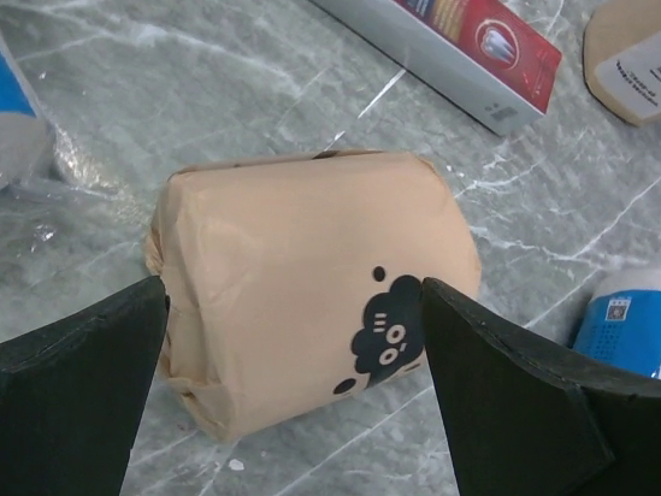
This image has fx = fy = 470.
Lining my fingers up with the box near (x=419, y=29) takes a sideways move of 2.8 in to the right.
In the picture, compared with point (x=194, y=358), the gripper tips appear higher.
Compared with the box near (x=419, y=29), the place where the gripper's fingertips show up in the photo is lower.
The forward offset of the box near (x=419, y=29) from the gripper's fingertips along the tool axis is 7.6 in.
